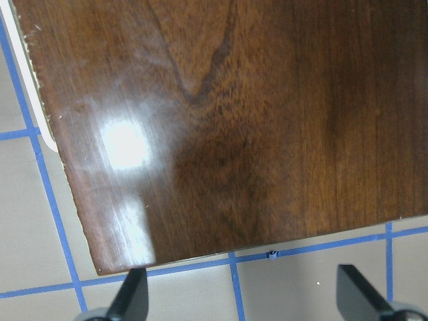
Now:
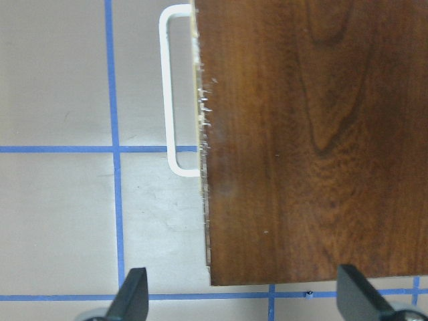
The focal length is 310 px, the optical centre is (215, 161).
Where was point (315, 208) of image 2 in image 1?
[202, 168]
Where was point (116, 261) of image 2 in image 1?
[60, 249]
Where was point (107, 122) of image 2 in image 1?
[14, 102]
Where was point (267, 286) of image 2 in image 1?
[226, 253]
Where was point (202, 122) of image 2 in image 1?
[37, 83]
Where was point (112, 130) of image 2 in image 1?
[22, 110]
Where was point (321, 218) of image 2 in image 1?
[212, 179]
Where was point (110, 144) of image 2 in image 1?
[24, 127]
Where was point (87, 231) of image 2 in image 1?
[24, 223]
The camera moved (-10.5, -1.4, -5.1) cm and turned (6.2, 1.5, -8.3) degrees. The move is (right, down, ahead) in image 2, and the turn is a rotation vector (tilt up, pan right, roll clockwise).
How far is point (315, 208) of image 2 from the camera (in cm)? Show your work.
Match in image 1: (202, 168)
Lens distortion: small
With the camera's turn undone = (202, 168) rotated by (-6.2, -1.5, 8.3) degrees = (190, 199)
Shift in x = 190 − 315 = -125 px
Pixels from centre = 190 − 215 = -25 px
Depth = (focal length × move right − pixels from centre × move ahead) / shift = (310 × (-10.5) − (-25) × (-5.1)) / (-125) = (-3255 − 127.5) / (-125) = -3382.5 / (-125) = 27.1 cm
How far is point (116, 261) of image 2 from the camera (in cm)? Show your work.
Match in image 1: (60, 249)
Lens distortion: small
With the camera's turn undone = (60, 249) rotated by (-6.2, -1.5, 8.3) degrees = (30, 262)
Shift in x = 30 − 116 = -86 px
Pixels from centre = 30 − 215 = -185 px
Depth = (focal length × move right − pixels from centre × move ahead) / shift = (310 × (-10.5) − (-185) × (-5.1)) / (-86) = (-3255 − 943.5) / (-86) = -4198.5 / (-86) = 48.8 cm
